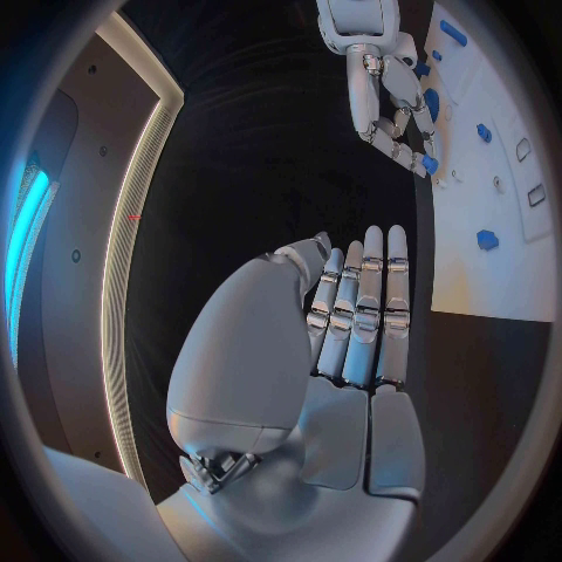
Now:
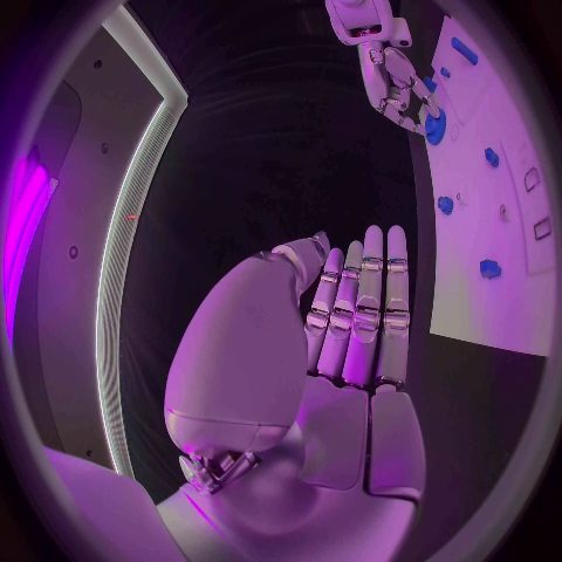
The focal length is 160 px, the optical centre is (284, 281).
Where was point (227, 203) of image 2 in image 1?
[229, 198]
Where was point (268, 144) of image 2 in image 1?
[268, 138]
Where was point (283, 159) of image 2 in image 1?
[284, 152]
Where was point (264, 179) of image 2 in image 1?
[264, 173]
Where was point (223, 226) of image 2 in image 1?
[225, 221]
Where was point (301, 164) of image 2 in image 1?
[301, 156]
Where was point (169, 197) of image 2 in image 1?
[170, 195]
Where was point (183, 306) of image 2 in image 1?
[187, 302]
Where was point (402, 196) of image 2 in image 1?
[402, 184]
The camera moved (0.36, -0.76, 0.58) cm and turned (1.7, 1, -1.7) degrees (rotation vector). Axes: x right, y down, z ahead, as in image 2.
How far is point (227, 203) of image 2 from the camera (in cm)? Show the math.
Same point in image 1: (229, 198)
Lens distortion: too large to triangulate
Depth ≈ 76.7 cm
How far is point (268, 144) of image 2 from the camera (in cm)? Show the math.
Same point in image 1: (268, 138)
Lens distortion: too large to triangulate
Depth ≈ 76.3 cm
